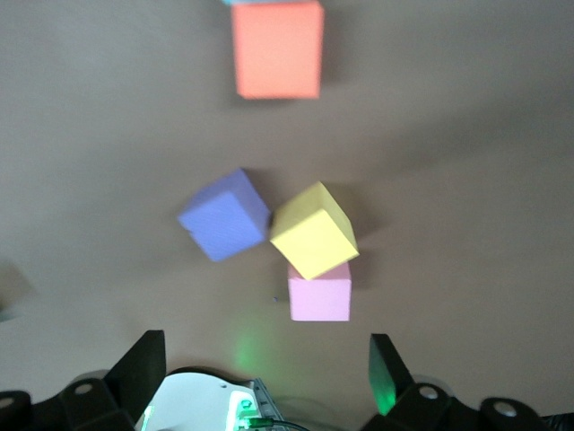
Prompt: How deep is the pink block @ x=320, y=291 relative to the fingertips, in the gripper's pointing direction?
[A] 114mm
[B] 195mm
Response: B

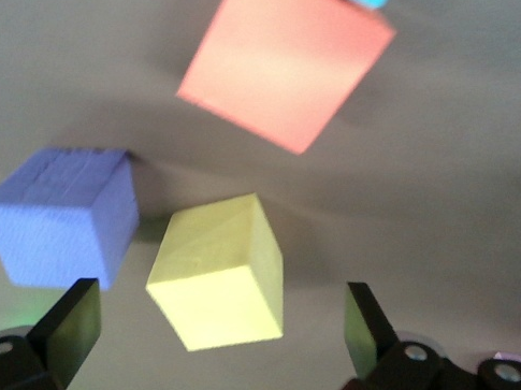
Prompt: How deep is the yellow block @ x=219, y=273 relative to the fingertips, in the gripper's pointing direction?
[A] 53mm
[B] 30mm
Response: A

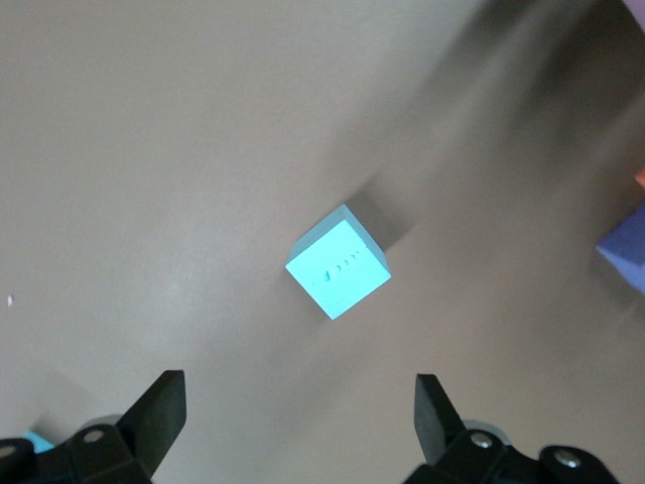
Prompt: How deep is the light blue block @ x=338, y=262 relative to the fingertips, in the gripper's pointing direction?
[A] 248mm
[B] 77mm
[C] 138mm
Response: C

